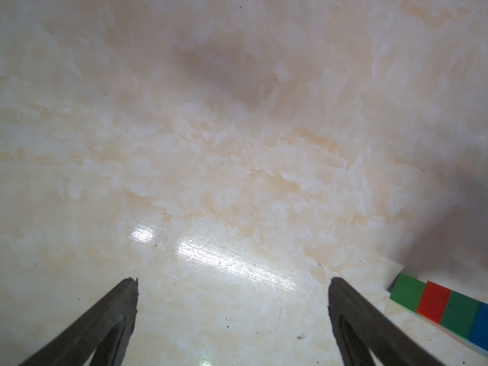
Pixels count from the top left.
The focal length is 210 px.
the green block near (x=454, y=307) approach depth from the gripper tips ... 0.049 m
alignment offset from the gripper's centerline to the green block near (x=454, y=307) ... 0.198 m right / 0.088 m down
